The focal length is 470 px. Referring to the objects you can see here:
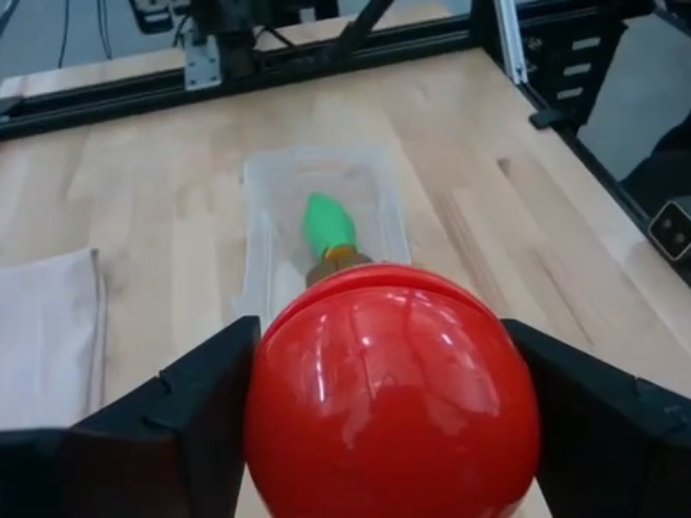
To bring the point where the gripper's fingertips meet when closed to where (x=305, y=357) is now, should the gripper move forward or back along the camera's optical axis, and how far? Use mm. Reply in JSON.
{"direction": "back", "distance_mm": 31}

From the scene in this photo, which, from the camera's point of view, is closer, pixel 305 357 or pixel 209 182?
pixel 305 357

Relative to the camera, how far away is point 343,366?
0.074 m

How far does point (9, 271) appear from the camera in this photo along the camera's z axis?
46.5cm

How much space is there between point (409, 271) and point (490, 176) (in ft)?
1.568

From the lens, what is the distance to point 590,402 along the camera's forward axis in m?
0.072

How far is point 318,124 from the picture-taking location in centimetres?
61.9

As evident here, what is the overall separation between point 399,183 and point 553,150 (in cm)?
19.2

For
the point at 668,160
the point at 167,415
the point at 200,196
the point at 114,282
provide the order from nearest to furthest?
the point at 167,415, the point at 114,282, the point at 200,196, the point at 668,160

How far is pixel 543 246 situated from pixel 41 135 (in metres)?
0.671

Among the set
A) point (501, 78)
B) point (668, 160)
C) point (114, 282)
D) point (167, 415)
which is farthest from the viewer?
point (668, 160)

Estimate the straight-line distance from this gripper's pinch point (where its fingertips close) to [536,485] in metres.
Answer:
0.290

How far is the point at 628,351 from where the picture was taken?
388mm

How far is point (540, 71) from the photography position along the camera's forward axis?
763mm

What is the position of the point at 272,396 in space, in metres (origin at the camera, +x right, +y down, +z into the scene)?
(-0.012, 0.023, 0.078)

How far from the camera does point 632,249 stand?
454mm

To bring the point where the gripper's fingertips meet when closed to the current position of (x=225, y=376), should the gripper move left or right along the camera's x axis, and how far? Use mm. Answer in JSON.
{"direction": "left", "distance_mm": 30}

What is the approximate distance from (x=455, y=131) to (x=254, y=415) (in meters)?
0.564

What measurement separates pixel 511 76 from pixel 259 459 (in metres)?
0.686

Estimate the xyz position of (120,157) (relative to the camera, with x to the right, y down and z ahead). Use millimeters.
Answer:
(-293, -132, 603)

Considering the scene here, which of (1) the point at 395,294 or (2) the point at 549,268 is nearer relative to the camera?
(1) the point at 395,294

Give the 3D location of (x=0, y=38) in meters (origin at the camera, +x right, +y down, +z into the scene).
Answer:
(-2.048, -1.313, 2.751)

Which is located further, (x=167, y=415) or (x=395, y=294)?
(x=395, y=294)

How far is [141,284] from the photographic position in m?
0.470

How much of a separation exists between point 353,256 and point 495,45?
0.462 meters

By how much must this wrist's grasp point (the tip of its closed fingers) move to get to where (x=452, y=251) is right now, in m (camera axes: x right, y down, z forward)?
(0.097, -0.028, 0.360)

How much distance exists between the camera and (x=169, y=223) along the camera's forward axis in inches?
20.52
